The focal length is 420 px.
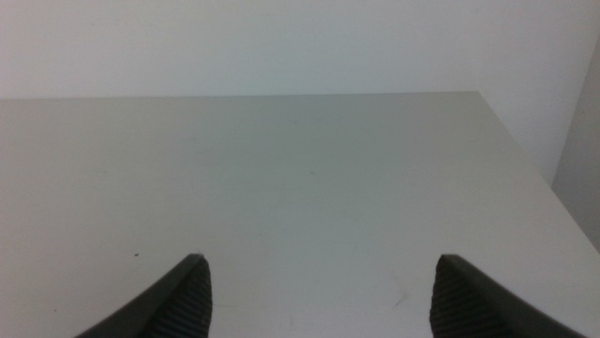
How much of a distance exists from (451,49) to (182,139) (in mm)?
391

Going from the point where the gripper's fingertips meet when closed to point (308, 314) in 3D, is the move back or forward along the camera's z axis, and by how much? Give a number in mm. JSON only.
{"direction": "forward", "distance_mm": 176}

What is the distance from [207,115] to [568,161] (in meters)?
0.558

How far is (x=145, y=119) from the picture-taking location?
596mm

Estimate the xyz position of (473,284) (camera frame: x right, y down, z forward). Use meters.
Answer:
(0.041, 0.026, 0.096)

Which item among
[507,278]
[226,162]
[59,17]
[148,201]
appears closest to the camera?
[507,278]

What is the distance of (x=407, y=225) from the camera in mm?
374

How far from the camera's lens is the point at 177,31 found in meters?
0.597

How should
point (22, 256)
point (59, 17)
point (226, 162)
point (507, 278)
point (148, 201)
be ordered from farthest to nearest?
point (59, 17) → point (226, 162) → point (148, 201) → point (22, 256) → point (507, 278)

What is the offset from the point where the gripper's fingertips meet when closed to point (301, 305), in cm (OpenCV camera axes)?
(-0.2, 6.4, 18.4)

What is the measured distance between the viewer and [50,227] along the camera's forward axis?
1.292ft

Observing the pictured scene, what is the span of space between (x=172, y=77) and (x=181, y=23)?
8.4 centimetres

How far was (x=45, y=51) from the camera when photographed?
2.041 ft

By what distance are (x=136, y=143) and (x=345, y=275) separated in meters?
0.338

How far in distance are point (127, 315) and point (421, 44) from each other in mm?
591

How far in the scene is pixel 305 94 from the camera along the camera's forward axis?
645 mm

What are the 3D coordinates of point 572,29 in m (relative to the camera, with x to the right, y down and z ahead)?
(0.378, -0.192, 0.575)

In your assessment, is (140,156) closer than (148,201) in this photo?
No

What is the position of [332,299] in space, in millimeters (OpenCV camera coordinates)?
(28, 93, 306)

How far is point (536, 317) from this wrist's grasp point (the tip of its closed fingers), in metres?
0.054

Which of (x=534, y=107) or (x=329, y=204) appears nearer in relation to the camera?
(x=329, y=204)

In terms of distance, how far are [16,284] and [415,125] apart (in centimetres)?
45.7

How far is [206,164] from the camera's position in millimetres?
482

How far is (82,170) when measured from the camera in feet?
1.583

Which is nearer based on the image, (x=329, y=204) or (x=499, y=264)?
(x=499, y=264)

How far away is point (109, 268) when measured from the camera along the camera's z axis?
34.3cm

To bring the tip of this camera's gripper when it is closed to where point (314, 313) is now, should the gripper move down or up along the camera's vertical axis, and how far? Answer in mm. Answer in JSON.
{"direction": "down", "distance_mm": 67}
